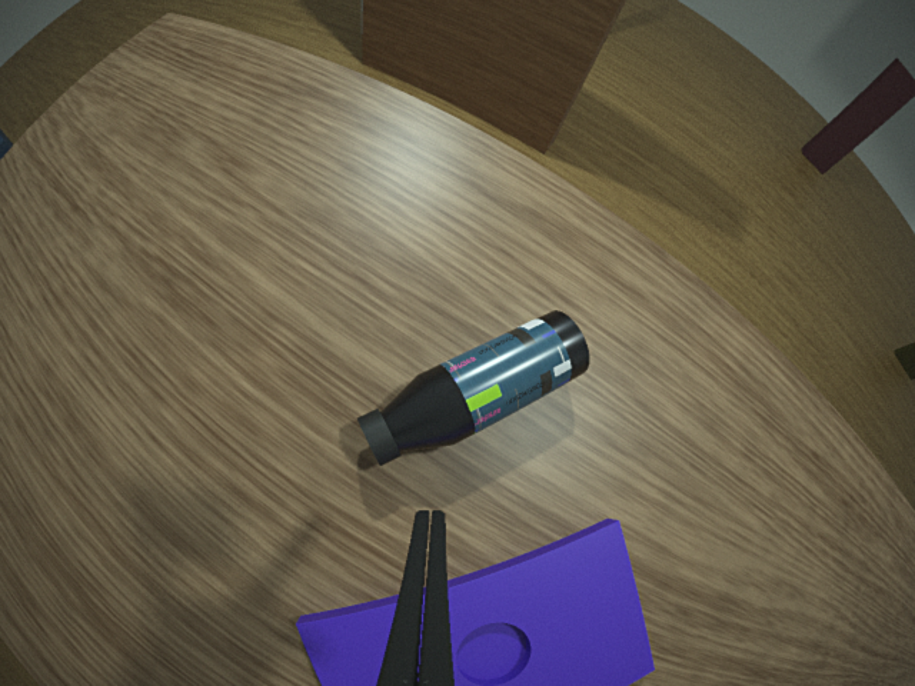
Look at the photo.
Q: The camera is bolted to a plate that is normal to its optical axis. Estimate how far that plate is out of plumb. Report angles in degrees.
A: 70 degrees
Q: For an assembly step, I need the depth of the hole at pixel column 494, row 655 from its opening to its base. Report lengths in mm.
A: 9 millimetres
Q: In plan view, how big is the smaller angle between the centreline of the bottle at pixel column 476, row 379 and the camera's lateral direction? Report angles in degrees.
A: 28 degrees
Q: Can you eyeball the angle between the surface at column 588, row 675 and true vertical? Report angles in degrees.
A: 90 degrees
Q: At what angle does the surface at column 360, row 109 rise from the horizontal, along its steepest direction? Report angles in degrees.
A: 0 degrees
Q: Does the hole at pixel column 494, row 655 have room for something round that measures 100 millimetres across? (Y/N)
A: N
